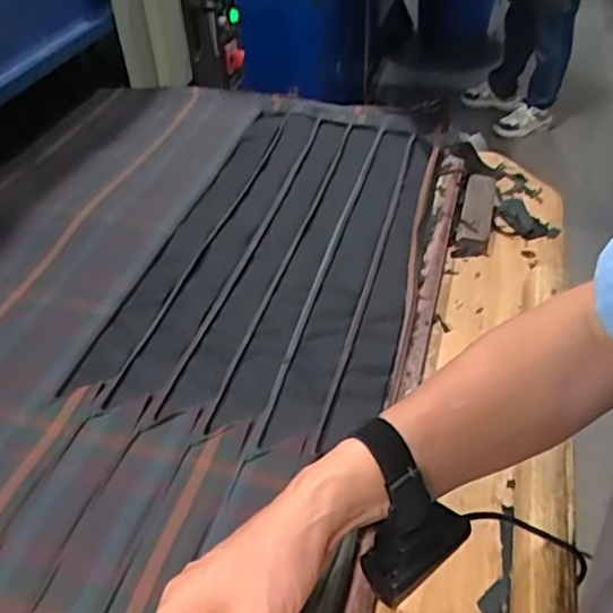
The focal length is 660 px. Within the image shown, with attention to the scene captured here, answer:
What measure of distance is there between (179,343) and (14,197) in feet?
1.163

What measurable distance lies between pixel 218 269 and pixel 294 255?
0.293 feet

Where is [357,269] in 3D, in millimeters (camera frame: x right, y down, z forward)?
(57, -41, 726)

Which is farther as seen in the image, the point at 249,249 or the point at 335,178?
the point at 335,178

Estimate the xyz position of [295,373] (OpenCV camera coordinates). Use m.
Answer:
(-0.010, 0.063, 0.611)

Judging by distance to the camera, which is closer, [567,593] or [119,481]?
[567,593]

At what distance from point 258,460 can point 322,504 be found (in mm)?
179

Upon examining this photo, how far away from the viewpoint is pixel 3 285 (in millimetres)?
697

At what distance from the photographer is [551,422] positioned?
0.418 m

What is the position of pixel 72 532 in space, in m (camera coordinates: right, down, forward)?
(-0.172, 0.166, 0.483)

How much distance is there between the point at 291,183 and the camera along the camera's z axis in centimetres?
85.9

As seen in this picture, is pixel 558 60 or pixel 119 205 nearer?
pixel 119 205

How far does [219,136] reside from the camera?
3.043 feet

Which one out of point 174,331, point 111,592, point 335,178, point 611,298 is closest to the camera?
point 611,298

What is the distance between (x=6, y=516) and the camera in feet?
1.610

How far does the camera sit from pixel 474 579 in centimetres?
49.5

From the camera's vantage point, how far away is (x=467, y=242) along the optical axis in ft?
2.619

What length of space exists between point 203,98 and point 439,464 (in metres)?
0.763

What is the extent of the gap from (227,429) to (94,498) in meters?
0.117

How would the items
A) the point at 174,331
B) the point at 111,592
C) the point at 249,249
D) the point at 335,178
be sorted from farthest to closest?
the point at 335,178 → the point at 249,249 → the point at 174,331 → the point at 111,592

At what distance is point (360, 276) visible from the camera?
71.5 cm

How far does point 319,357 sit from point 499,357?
23.6 centimetres

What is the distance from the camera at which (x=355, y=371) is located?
2.015 feet
